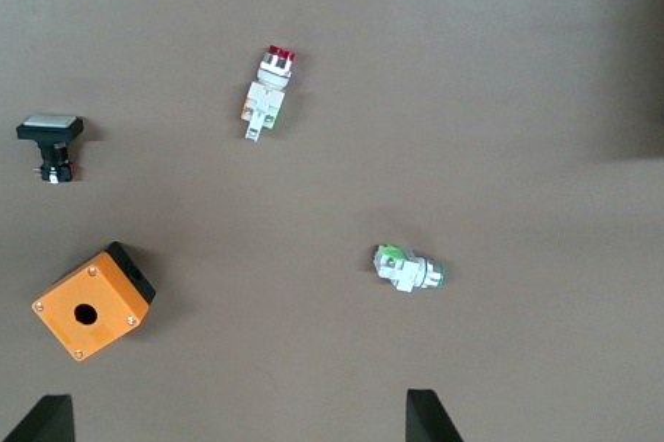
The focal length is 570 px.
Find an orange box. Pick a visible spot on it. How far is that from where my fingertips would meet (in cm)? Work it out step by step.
Where the fingertips would meet: at (243, 405), depth ~ 16.4 cm
Orange box: at (102, 301), depth ~ 51.3 cm
Forward = object depth - fingertip depth = 51.3 - 16.4 = 34.9 cm
Right of the fingertips ~ -15.1 cm
Down from the fingertips ~ 3.7 cm
Straight-line distance = sqrt(forward**2 + right**2 + down**2) = sqrt(34.9**2 + (-15.1)**2 + 3.7**2) = 38.2 cm
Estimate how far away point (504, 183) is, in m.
0.534
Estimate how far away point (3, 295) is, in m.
0.588
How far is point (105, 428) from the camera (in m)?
0.630
